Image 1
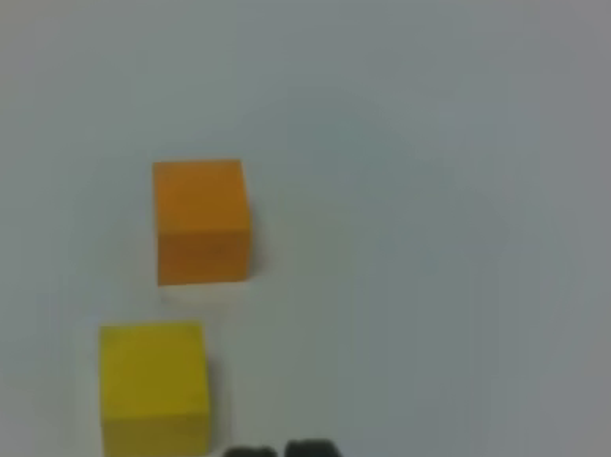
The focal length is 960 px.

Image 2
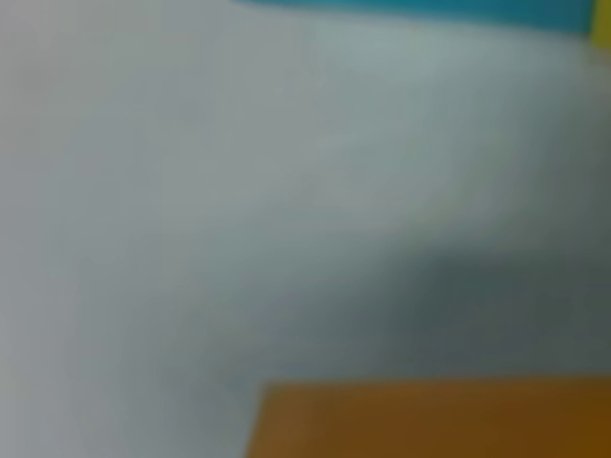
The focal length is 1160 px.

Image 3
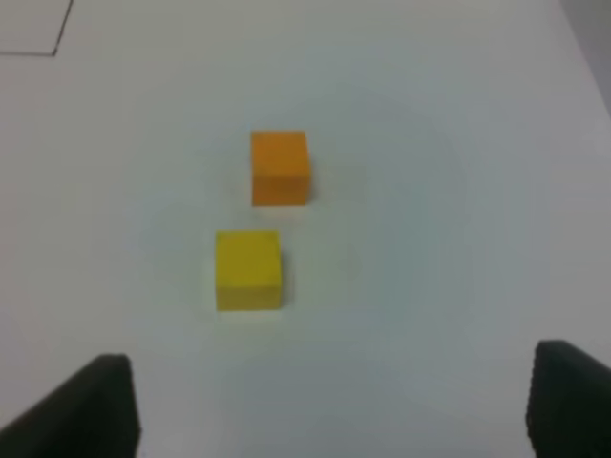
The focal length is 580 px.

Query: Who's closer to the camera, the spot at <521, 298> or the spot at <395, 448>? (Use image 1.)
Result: the spot at <395, 448>
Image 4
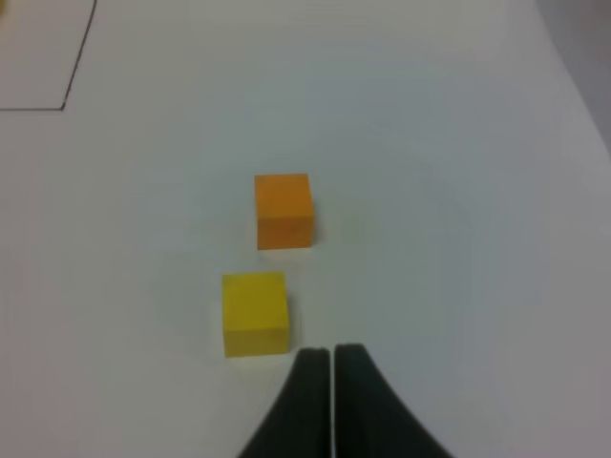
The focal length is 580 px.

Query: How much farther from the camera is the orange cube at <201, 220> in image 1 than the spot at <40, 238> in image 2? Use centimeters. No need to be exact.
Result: 22 cm
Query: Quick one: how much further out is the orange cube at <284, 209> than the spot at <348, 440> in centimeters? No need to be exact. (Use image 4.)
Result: about 32 cm
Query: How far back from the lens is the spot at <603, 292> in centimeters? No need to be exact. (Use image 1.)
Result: about 47 cm
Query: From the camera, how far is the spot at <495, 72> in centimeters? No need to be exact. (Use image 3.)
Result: about 55 cm
